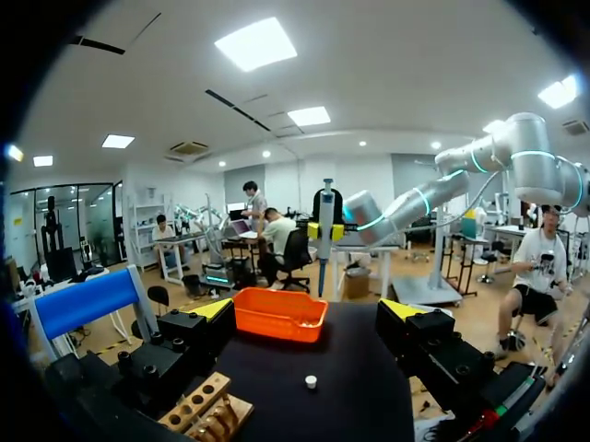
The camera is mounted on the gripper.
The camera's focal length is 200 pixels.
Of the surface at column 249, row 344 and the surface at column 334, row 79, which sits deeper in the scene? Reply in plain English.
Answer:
Between the surface at column 249, row 344 and the surface at column 334, row 79, the more distant from the lens is the surface at column 334, row 79.
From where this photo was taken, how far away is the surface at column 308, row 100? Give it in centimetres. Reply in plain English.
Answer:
In this image, the depth of the surface at column 308, row 100 is roughly 232 cm.
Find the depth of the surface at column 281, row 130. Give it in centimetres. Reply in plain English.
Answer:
The estimated depth of the surface at column 281, row 130 from the camera is 341 cm.
